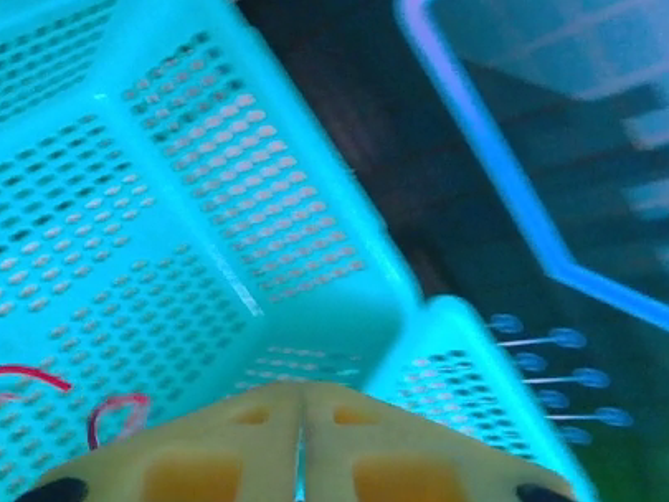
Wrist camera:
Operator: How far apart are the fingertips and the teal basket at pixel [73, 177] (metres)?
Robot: 0.316 metres
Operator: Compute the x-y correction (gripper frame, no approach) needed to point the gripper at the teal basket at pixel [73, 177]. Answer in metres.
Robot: 0.135 metres left, 0.100 metres down
